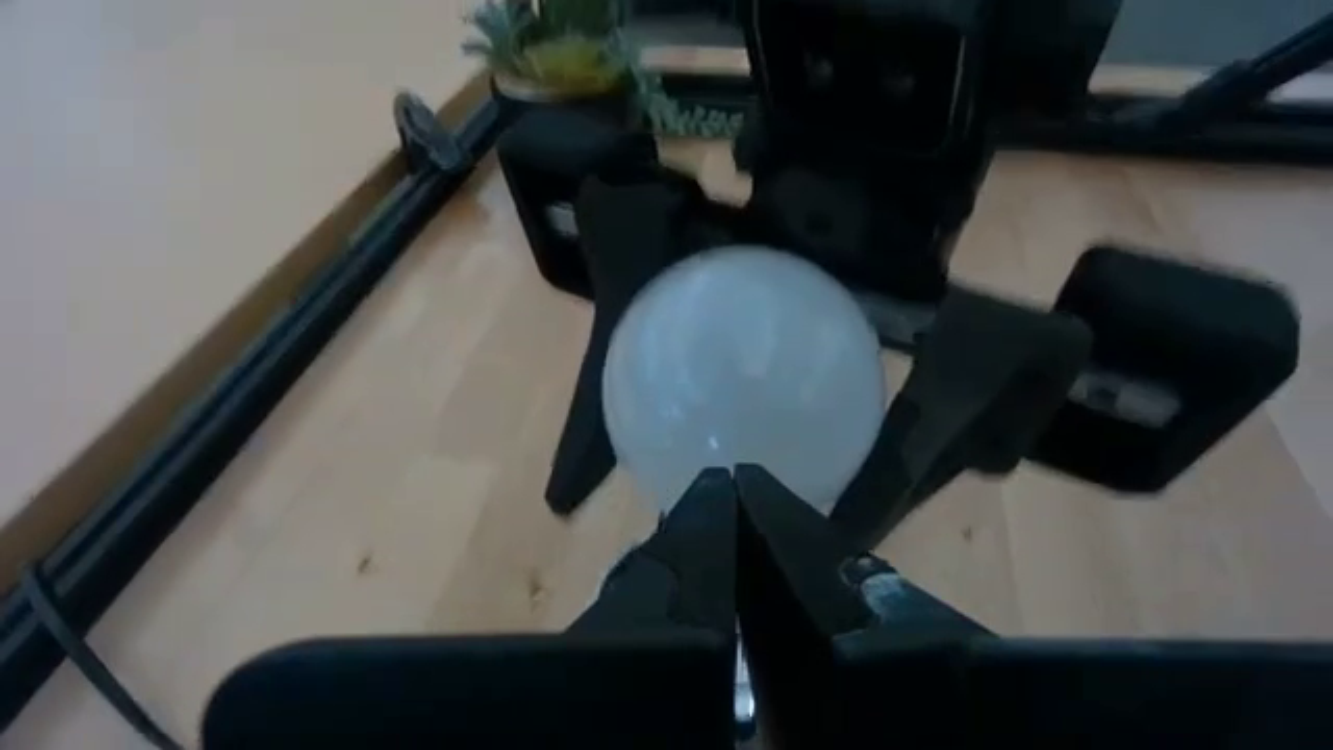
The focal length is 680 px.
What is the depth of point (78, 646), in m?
0.24
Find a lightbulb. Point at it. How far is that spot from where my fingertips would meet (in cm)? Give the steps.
Where the fingertips would meet: at (734, 500), depth ≈ 11.0 cm
Lightbulb: at (742, 376), depth ≈ 12.4 cm
Ahead = object depth − fingertip depth = 12.4 − 11.0 = 1.4 cm
Right of the fingertips ≈ 0.3 cm
Down from the fingertips ≈ -2.0 cm
Straight-line distance = √(ahead² + right² + down²) = √(1.4² + 0.3² + (-2.0)²) = 2.5 cm
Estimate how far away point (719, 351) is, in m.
0.12
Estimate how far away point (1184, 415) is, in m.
0.14
